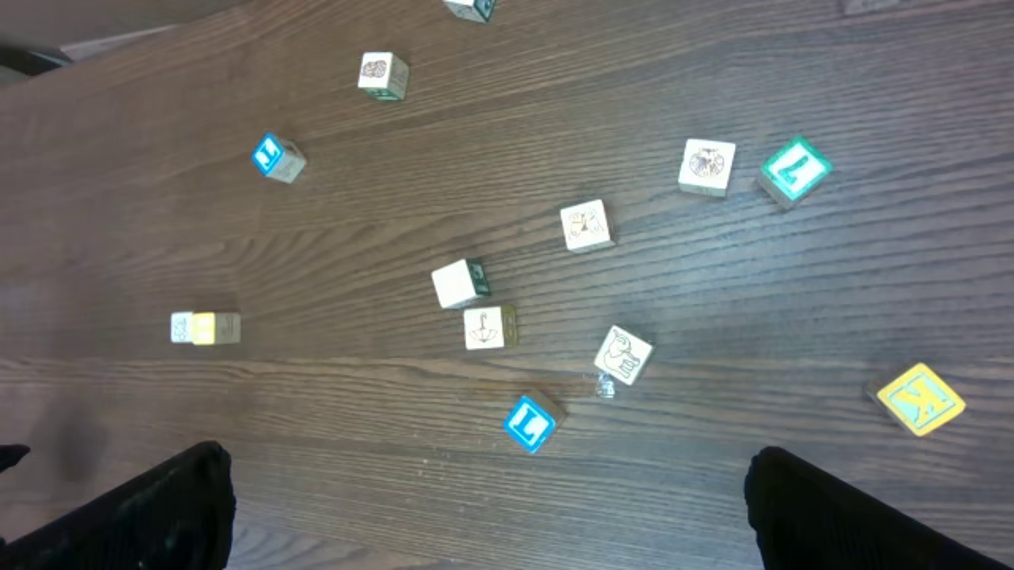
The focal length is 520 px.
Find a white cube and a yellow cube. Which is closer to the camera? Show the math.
White cube: pixel (705, 171), depth ≈ 32.8 cm
Yellow cube: pixel (921, 401), depth ≈ 27.8 cm
Compare the depths: 27.8 < 32.8
Answer: yellow cube
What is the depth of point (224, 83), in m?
0.558
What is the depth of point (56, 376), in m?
0.645
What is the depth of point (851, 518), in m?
0.069
